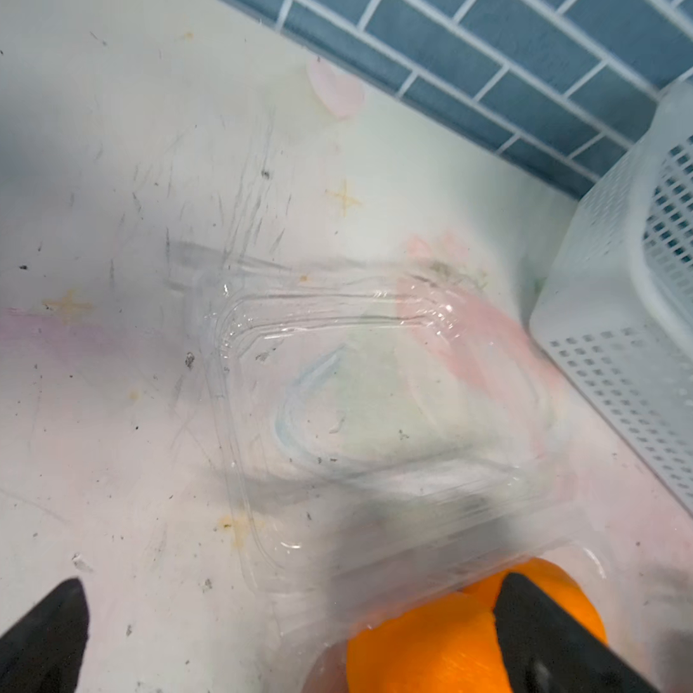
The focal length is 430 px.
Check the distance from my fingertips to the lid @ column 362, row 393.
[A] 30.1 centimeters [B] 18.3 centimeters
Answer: B
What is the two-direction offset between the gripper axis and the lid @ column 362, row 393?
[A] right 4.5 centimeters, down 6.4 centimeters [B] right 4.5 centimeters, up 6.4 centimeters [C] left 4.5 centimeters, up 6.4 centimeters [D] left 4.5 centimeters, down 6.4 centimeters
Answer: A
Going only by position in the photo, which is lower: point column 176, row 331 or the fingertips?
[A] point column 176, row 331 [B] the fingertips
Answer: B
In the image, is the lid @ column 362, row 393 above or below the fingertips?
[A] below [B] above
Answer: B
